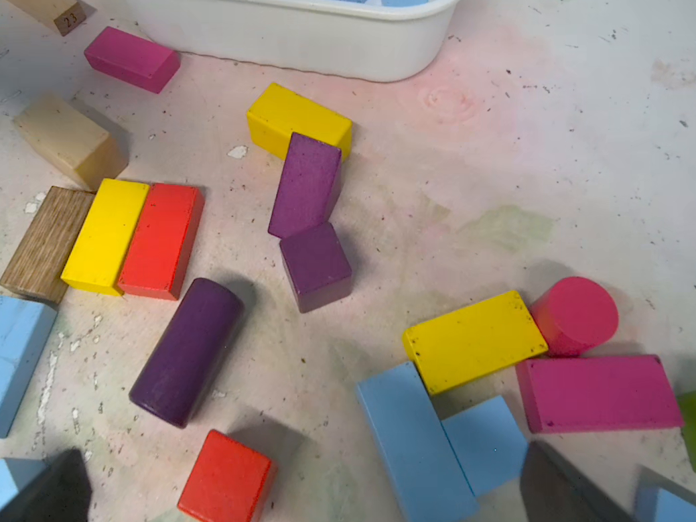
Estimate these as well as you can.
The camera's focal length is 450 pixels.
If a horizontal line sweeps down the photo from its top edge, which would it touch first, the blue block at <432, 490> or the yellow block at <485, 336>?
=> the yellow block
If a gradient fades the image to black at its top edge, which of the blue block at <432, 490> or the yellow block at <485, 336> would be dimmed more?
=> the yellow block
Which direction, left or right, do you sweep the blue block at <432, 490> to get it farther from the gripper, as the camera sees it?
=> right
